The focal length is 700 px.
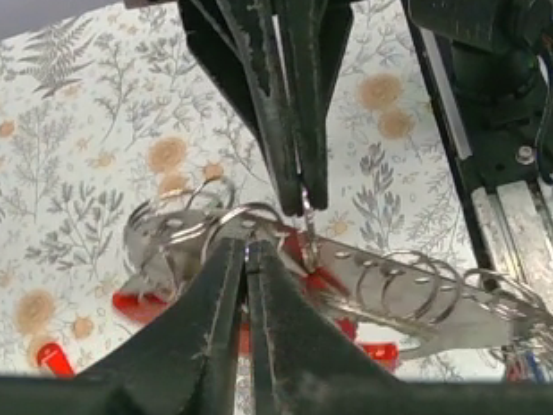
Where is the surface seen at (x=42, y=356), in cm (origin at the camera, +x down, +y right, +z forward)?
(12.2, -19.2, 56.8)

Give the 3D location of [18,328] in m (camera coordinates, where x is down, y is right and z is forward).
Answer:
(0.103, -0.221, 0.594)

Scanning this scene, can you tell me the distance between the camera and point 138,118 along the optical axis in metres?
0.682

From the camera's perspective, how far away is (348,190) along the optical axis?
56.8 cm

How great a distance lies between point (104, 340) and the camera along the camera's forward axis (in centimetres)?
56.2

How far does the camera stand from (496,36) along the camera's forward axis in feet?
1.522

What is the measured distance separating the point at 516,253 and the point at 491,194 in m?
0.053

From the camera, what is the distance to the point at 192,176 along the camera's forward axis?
62.4cm

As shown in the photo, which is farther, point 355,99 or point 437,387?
point 355,99

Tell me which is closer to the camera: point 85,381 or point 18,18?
point 85,381

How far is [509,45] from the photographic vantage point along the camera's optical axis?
0.479m

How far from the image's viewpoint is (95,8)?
86.0cm

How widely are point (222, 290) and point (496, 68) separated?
458mm

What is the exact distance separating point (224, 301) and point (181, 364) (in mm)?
25

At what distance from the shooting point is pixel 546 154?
0.522 m

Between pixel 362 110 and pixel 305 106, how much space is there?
1.497 feet

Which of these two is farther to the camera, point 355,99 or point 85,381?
point 355,99

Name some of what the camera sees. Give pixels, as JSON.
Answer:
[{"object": "flat grey fob", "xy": [428, 296]}, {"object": "keyring", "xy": [187, 222]}]
